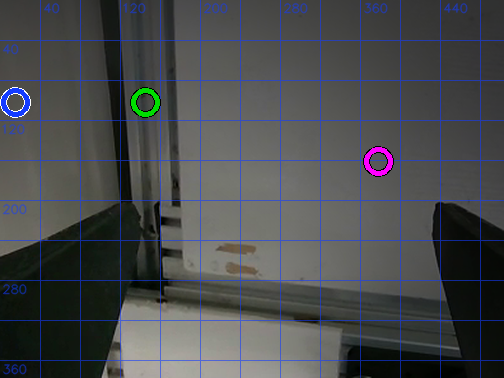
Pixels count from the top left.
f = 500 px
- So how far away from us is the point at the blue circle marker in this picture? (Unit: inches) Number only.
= 13.1
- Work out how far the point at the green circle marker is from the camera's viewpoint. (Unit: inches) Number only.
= 15.6
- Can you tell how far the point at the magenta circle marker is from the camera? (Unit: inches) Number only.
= 13.6
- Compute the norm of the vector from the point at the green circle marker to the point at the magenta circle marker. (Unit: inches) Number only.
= 7.3
